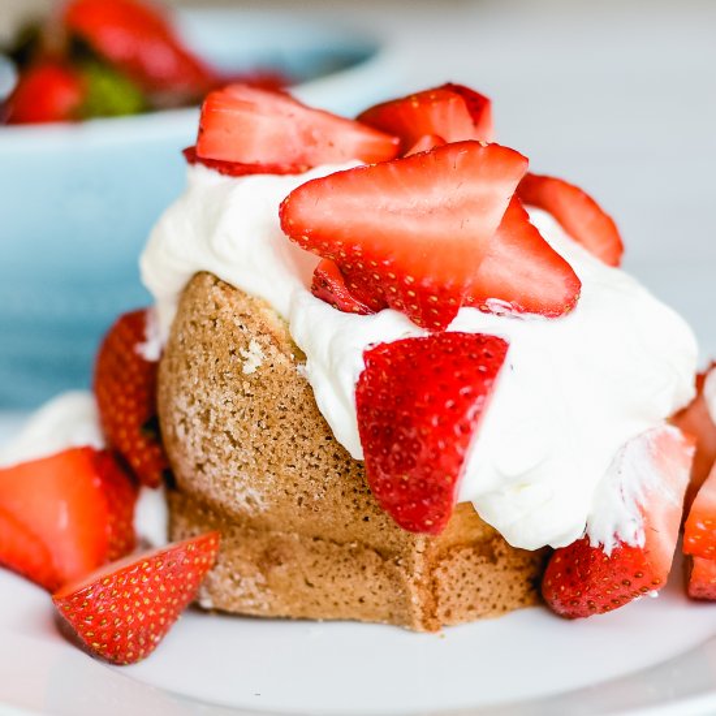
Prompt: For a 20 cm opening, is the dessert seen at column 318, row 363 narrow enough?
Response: Yes

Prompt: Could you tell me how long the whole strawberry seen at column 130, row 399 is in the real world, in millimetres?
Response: 31 mm

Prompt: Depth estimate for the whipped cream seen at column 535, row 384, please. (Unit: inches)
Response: 12.1 in

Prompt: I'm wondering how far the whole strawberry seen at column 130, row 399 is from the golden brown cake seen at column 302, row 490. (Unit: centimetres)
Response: 4.9 cm

